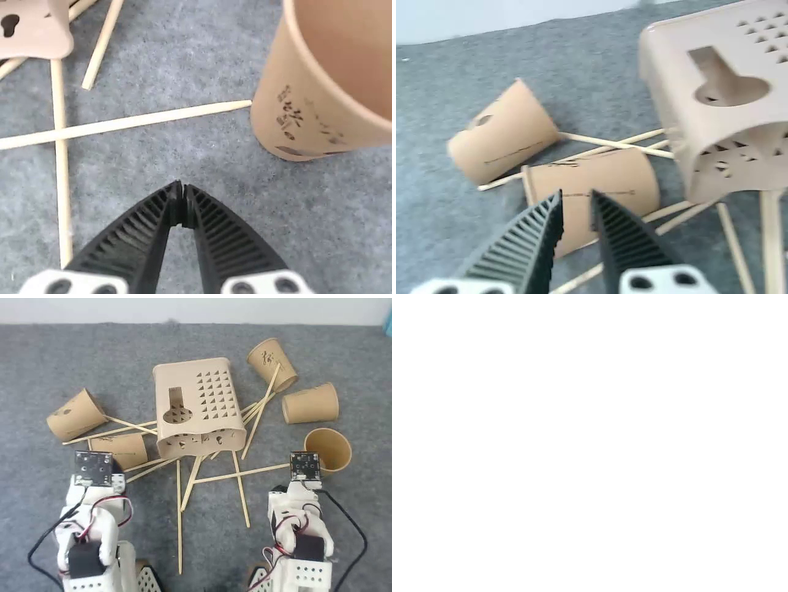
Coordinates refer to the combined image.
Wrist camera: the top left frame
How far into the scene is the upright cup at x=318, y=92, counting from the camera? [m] 0.078
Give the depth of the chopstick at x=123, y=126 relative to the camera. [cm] 15.9
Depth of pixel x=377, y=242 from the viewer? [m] 0.152
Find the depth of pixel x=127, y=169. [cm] 15.4
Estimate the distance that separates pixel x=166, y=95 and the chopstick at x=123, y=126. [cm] 3.2
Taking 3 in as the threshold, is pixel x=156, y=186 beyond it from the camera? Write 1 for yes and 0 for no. 1
